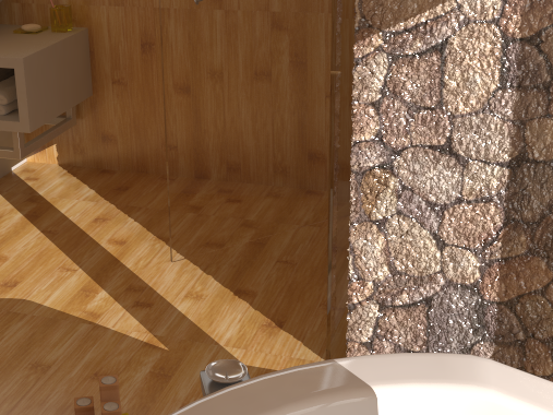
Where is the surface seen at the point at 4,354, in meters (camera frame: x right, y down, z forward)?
(-0.72, 0.39, 2.51)

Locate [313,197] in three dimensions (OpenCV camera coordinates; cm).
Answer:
(12, -3, 321)

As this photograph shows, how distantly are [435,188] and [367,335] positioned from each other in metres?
0.41

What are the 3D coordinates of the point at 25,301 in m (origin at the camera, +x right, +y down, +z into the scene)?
(-0.73, 0.28, 2.78)

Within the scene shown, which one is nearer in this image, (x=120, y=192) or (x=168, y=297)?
(x=168, y=297)

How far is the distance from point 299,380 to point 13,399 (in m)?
1.38

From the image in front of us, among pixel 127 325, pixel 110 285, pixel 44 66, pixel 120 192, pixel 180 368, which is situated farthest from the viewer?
pixel 120 192

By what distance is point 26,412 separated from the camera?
2269 millimetres

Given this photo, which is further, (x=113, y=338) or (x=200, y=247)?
(x=200, y=247)

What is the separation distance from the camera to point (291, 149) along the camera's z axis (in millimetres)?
3099

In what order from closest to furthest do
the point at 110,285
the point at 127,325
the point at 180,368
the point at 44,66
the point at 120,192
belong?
the point at 180,368
the point at 127,325
the point at 110,285
the point at 44,66
the point at 120,192

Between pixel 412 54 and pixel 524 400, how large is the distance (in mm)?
1068

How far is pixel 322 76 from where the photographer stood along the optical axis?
3076 mm

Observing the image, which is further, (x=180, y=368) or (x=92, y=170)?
(x=92, y=170)

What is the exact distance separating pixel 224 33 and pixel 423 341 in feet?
3.56

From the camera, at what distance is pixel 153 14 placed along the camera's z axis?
11.6 ft

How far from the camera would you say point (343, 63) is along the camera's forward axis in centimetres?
211

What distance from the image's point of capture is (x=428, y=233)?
2.20m

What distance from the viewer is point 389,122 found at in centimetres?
213

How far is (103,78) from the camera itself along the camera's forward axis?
145 inches

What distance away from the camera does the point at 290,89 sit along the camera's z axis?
9.91 feet

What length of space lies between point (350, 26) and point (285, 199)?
1143 millimetres

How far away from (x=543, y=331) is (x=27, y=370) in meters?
1.25
